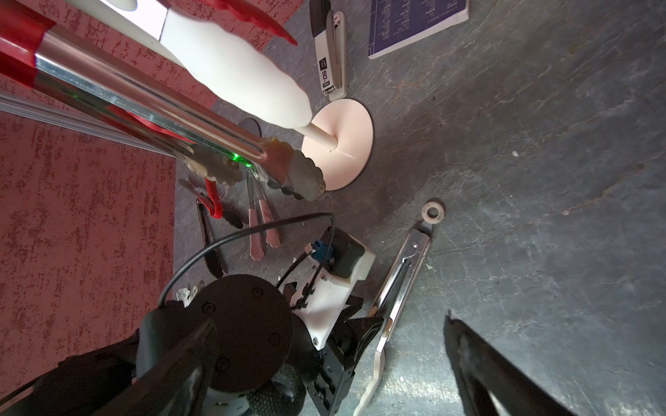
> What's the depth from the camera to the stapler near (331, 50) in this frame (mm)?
359 millimetres
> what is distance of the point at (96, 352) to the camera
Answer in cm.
16 centimetres
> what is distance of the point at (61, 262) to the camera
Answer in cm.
59 centimetres
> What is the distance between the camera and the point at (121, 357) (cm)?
16 centimetres
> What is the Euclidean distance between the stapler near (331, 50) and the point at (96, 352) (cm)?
41 centimetres
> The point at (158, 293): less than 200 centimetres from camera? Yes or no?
Yes
